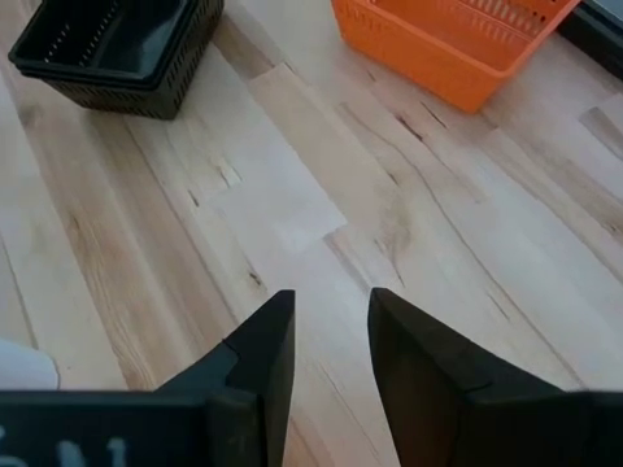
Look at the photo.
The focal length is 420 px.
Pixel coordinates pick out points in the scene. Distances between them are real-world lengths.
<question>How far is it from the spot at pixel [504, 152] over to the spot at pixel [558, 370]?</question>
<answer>The spot at pixel [504, 152] and the spot at pixel [558, 370] are 14.8 cm apart.</answer>
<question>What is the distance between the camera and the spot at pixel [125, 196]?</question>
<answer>Relative to the camera, the spot at pixel [125, 196] sits at a depth of 30.8 cm.</answer>
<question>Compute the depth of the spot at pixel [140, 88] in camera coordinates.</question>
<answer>From where the picture was taken, the spot at pixel [140, 88] is about 27.7 cm away.</answer>
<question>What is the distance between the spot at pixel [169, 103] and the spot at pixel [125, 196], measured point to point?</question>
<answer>The distance of the spot at pixel [169, 103] from the spot at pixel [125, 196] is about 7.8 cm.</answer>
